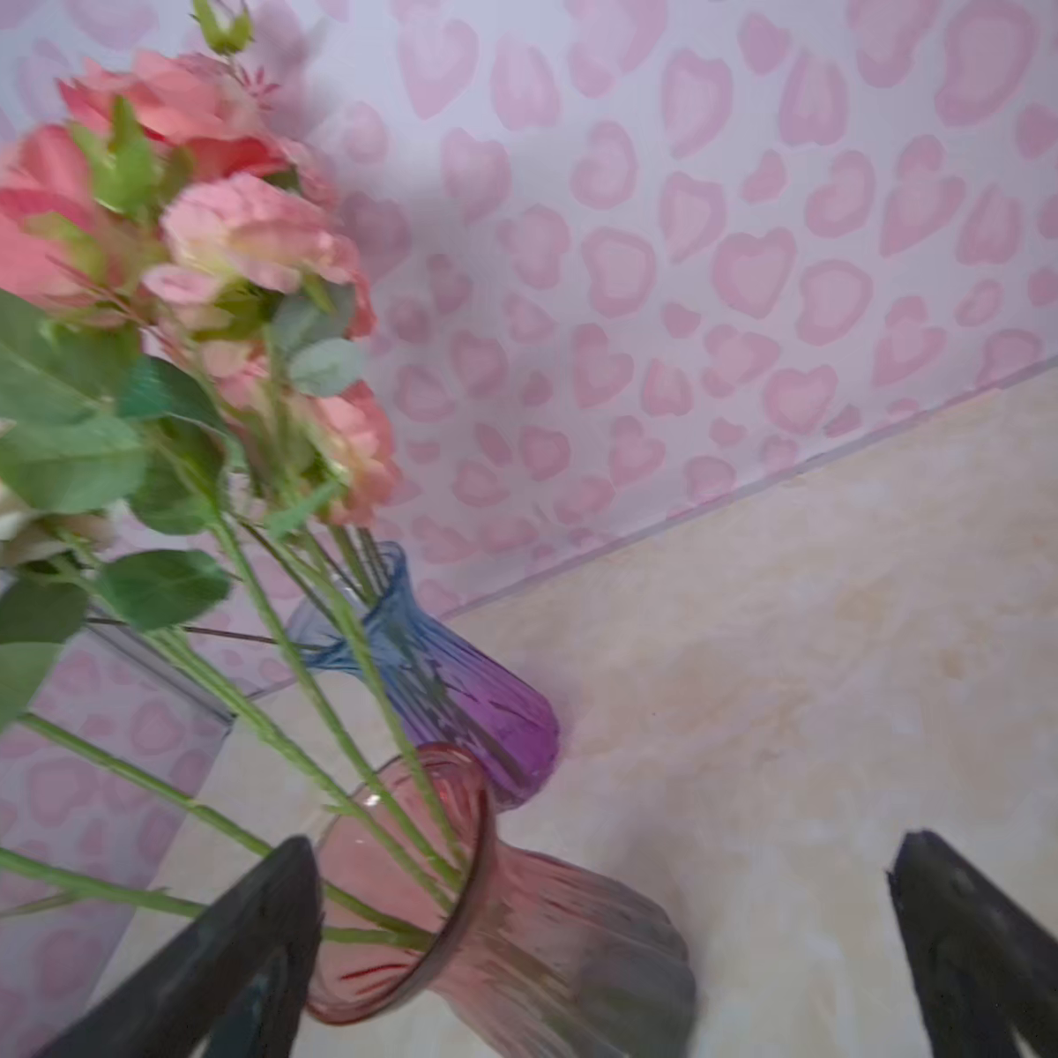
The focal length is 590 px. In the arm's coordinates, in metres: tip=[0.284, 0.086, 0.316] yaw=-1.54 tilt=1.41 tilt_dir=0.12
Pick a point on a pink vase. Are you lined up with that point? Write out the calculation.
Pink vase: at (495, 915)
Going straight down, the gripper lands: below the picture
Offset right in the picture ≈ -0.113 m
Offset up in the picture ≈ 0.057 m
Picture right, in the arm's axes = (cos(yaw), sin(yaw)) = (cos(-1.54), sin(-1.54)) = (0.031, -1.000)
Picture up, in the arm's axes = (-sin(yaw), cos(yaw)) = (1.000, 0.031)
Move = offset right × picture right + offset up × picture up = -0.113 × (0.031, -1.000) + 0.057 × (1.000, 0.031) = (0.053, 0.115) m
Target = tip + move = (0.284, 0.086) + (0.053, 0.115) = (0.337, 0.201) m
Length of the move = √(0.053² + 0.115²) = 0.127 m
Lined up (within 0.02 m)? 0.127 ≥ 0.02, so no
